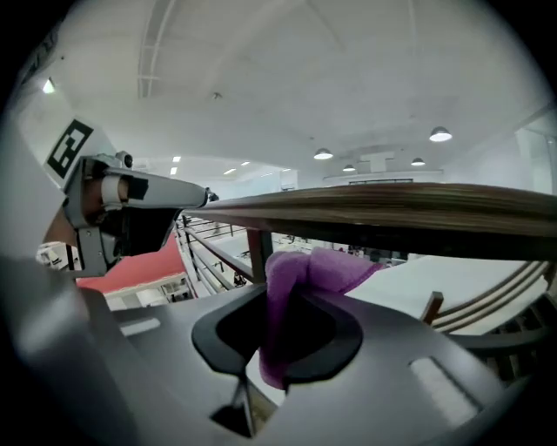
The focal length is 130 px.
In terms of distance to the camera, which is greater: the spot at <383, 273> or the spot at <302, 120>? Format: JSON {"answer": "spot at <302, 120>"}
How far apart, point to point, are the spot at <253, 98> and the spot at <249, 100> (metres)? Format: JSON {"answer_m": 0.12}
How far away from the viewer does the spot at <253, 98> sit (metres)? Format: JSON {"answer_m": 2.50}
